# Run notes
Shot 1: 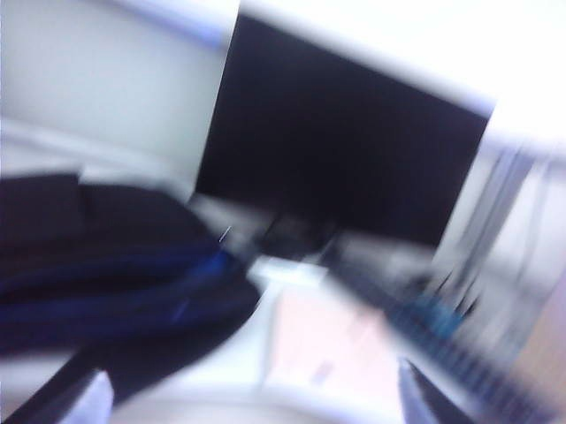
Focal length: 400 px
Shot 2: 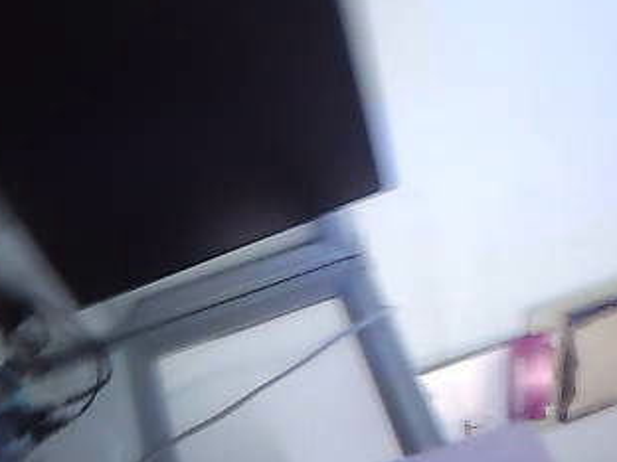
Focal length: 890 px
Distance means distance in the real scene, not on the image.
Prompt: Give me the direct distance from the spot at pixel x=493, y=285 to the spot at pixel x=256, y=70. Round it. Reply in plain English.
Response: The estimated distance from the spot at pixel x=256, y=70 to the spot at pixel x=493, y=285 is 66 centimeters.

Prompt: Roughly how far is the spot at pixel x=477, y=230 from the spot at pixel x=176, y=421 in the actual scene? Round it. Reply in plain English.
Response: The 3D distance between the spot at pixel x=477, y=230 and the spot at pixel x=176, y=421 comes to 45 centimeters.

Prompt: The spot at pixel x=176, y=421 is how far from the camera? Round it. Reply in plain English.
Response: Along the camera's viewing axis, the spot at pixel x=176, y=421 is 97 centimeters out.

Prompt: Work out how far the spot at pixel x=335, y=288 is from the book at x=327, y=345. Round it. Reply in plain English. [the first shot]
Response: The segment joining the spot at pixel x=335, y=288 and the book at x=327, y=345 has a length of 24 centimeters.

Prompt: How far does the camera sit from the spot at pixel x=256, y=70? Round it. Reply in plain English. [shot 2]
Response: The camera is separated from the spot at pixel x=256, y=70 by 69 centimeters.

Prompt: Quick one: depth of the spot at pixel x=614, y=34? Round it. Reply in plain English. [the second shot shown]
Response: Along the camera's viewing axis, the spot at pixel x=614, y=34 is 96 centimeters out.

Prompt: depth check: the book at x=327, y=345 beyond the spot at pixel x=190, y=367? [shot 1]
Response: Yes

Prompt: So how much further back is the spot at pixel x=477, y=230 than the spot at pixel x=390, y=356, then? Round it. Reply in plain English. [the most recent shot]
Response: The additional distance from the camera to the spot at pixel x=477, y=230, beyond the spot at pixel x=390, y=356, is 17 centimeters.

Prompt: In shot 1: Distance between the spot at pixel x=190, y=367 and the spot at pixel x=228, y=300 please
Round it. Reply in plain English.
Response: The 3D distance between the spot at pixel x=190, y=367 and the spot at pixel x=228, y=300 comes to 8 centimeters.

